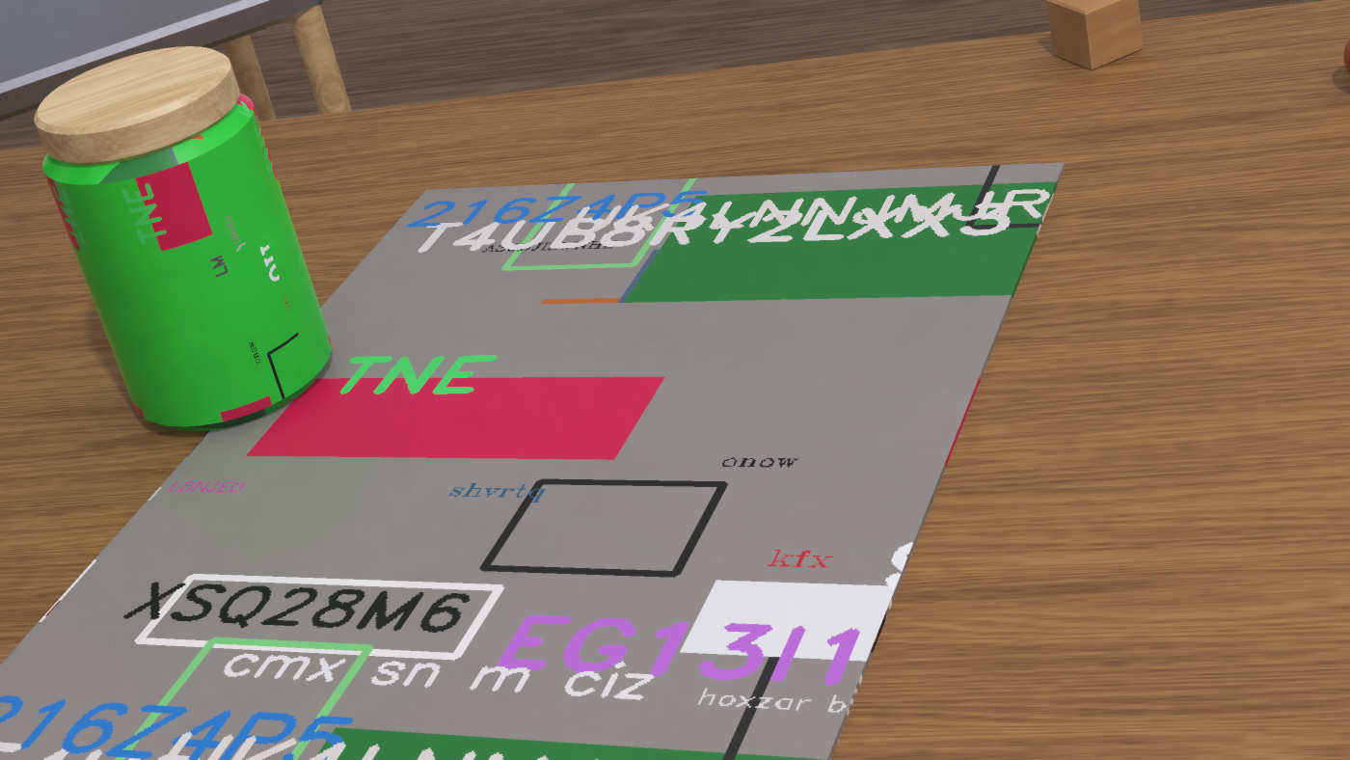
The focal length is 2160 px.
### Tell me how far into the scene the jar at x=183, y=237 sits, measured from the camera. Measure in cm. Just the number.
77.3

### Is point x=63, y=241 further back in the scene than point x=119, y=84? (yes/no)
yes

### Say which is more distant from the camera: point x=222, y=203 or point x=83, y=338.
point x=83, y=338

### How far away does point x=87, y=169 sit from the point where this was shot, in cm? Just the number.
76.5

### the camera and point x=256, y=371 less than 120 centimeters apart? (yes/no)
yes

